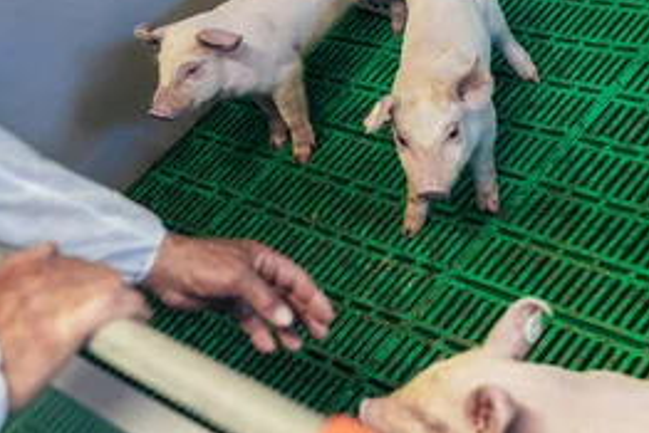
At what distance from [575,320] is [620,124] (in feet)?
1.91

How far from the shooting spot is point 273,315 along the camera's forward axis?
1921 mm

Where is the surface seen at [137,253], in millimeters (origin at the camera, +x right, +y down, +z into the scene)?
(-271, 54, 1849)

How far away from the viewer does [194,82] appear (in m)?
3.20

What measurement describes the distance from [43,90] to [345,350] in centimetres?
112

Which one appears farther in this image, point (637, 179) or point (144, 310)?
point (637, 179)

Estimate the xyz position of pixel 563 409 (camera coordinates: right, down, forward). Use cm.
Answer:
(38, 31, 208)

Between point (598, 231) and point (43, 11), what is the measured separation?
1.50 meters

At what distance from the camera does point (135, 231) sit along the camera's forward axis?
184 centimetres

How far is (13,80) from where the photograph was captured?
3241 millimetres

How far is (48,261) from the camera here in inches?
59.1

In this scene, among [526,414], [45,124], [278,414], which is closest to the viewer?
[278,414]

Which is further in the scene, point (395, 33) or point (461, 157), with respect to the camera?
point (395, 33)

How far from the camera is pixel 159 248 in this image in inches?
73.6

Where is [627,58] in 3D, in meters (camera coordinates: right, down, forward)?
(0.73, -0.38, 3.09)

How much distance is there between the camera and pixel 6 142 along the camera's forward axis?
6.02ft

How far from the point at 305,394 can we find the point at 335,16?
1.18m

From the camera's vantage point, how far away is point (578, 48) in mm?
3201

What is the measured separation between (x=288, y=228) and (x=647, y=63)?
0.95m

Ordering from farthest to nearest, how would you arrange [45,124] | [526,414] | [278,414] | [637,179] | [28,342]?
1. [45,124]
2. [637,179]
3. [526,414]
4. [28,342]
5. [278,414]

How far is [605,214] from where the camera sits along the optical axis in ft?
9.06

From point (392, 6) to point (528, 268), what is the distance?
113cm

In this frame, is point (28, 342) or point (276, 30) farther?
point (276, 30)
